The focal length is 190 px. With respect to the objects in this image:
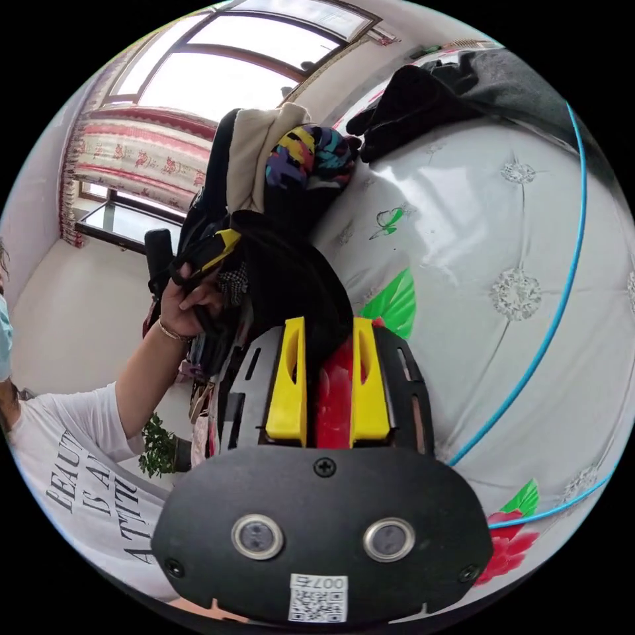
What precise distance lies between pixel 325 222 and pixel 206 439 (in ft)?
3.425

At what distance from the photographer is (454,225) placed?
0.126m

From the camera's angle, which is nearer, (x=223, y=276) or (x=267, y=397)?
(x=267, y=397)

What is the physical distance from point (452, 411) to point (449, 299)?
0.079m

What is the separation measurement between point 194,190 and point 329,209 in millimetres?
1655

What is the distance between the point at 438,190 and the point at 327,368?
23.8 cm

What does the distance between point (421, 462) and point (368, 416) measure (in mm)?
26

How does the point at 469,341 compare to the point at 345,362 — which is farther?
the point at 345,362

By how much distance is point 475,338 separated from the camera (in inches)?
3.79

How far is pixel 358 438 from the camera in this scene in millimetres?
59

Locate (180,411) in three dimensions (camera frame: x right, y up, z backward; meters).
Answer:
(-1.176, -0.733, -1.216)

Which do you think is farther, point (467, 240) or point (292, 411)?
point (467, 240)

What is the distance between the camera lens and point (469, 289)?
0.107 m

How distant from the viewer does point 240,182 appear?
0.982 feet

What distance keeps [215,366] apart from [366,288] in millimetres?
877

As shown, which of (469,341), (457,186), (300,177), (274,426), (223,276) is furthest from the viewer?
(223,276)

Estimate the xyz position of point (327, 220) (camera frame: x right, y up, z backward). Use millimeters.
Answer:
(18, 213, -347)

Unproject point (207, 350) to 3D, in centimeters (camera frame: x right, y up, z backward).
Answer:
(-53.6, -12.4, -79.6)

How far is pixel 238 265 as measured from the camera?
49.3 centimetres

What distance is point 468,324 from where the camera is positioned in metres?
0.103

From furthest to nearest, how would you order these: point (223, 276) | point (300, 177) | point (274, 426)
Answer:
point (223, 276)
point (300, 177)
point (274, 426)

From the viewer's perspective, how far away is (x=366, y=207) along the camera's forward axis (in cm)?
25.0

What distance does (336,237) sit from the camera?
29.4cm
